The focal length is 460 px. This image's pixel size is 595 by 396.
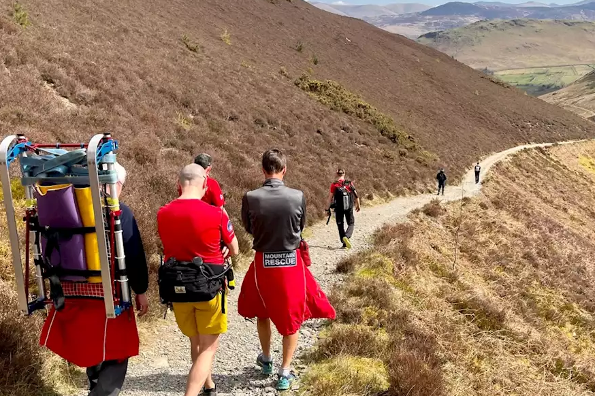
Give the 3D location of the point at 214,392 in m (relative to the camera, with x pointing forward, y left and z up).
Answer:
(5.33, 0.93, -2.23)

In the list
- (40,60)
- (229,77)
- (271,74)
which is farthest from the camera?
(271,74)

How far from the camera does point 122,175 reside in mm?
4424

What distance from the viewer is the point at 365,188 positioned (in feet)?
70.8

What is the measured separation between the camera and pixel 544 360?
9249 mm

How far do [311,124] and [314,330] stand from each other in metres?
20.1

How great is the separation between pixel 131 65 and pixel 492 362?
18.9 m

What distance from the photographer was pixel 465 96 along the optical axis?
192ft

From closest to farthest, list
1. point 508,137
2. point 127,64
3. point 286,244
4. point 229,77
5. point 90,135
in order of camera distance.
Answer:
point 286,244 → point 90,135 → point 127,64 → point 229,77 → point 508,137

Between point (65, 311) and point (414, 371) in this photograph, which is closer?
point (65, 311)

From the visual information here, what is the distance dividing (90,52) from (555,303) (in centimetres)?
1987

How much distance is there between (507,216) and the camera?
2117 centimetres

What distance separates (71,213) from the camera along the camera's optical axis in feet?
13.7

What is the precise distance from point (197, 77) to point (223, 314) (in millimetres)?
21578

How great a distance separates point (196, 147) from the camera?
52.0 ft

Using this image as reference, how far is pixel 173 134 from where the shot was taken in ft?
52.1

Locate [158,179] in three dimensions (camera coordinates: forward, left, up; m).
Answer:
(11.59, 3.35, 0.44)

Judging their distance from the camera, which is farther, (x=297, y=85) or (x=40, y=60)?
(x=297, y=85)

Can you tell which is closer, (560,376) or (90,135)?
(560,376)

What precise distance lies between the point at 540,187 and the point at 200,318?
4160 centimetres

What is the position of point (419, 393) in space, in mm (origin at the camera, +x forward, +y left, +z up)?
(5375, -1483, -2366)

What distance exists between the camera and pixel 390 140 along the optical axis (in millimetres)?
31720

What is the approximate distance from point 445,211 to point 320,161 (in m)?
6.47
